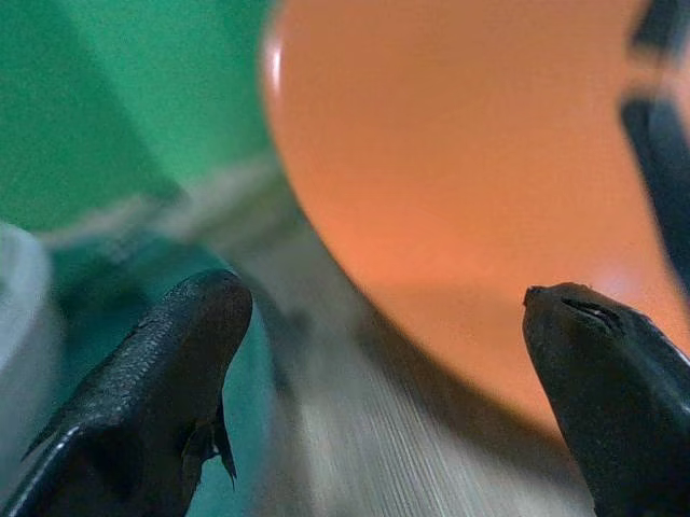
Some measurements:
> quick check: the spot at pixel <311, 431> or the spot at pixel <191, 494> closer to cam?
spot at pixel <191, 494>
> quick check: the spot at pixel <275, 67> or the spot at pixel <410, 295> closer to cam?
spot at pixel <410, 295>
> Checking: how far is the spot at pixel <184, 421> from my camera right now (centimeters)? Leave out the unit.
7.0
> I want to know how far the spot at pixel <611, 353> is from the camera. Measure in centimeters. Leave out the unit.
7.1
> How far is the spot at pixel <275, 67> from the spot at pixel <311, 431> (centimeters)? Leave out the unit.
12.8
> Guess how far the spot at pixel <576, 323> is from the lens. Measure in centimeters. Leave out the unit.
8.1
